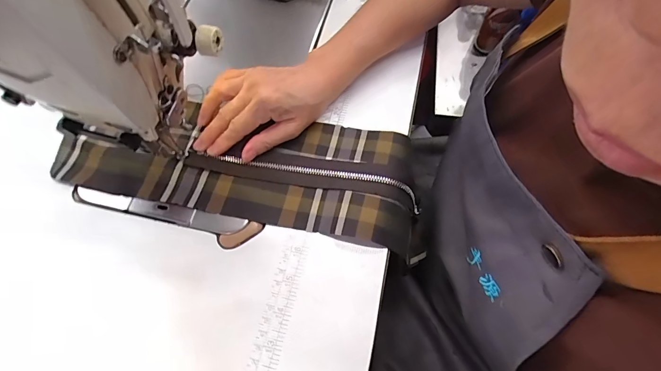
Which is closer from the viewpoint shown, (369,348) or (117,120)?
(117,120)

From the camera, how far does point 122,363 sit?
27.4 cm

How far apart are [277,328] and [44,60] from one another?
227mm

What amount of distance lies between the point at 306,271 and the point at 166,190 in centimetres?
15.4

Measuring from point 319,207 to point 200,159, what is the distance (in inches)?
5.02

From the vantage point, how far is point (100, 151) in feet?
1.15

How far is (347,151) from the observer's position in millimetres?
347

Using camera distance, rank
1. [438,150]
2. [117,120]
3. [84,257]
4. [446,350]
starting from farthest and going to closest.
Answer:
[438,150], [446,350], [84,257], [117,120]

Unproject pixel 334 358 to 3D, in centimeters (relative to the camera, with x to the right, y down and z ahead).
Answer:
(0.3, 13.1, 26.9)

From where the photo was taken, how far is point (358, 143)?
1.148ft

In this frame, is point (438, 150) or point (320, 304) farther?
point (438, 150)

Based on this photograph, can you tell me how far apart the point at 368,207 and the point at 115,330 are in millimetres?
228

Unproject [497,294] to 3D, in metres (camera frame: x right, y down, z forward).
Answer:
(0.110, 0.072, 0.235)

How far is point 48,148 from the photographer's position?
0.36 metres

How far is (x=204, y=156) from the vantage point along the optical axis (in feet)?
1.14

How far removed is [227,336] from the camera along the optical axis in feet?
0.91

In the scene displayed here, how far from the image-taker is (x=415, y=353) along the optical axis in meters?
0.39

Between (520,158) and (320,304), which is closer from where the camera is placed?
(520,158)

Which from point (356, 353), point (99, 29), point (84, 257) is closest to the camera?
point (99, 29)

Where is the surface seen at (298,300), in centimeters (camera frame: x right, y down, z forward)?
(-2.6, 9.4, 28.8)

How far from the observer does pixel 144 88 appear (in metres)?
0.23

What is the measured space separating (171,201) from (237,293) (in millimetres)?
110

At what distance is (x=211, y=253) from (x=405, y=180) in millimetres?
187
